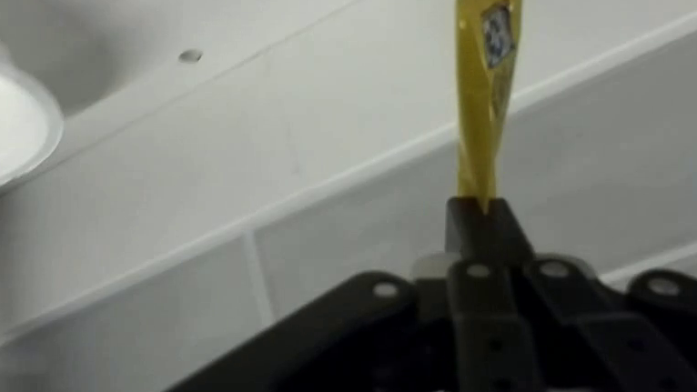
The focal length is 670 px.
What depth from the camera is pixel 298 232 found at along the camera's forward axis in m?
0.40

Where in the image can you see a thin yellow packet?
(489,32)

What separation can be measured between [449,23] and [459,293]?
0.903ft

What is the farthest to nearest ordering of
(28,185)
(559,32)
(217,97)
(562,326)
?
1. (28,185)
2. (217,97)
3. (559,32)
4. (562,326)

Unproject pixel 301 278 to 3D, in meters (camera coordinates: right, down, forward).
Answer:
(-0.027, 0.048, 0.398)

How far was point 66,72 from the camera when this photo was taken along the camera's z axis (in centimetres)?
38.7

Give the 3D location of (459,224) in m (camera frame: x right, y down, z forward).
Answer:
(0.026, 0.006, 0.154)

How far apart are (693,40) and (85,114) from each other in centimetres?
36.5

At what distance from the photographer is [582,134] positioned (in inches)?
14.41

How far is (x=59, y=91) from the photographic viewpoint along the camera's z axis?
40.1 cm

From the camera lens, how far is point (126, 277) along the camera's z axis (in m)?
0.44

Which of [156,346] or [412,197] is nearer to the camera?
[412,197]

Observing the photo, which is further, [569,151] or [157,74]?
[157,74]

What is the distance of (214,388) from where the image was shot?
97mm

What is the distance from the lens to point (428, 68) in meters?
0.37

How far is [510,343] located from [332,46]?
0.32 m

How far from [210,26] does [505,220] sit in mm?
278

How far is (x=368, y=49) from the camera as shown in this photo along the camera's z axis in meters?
0.39
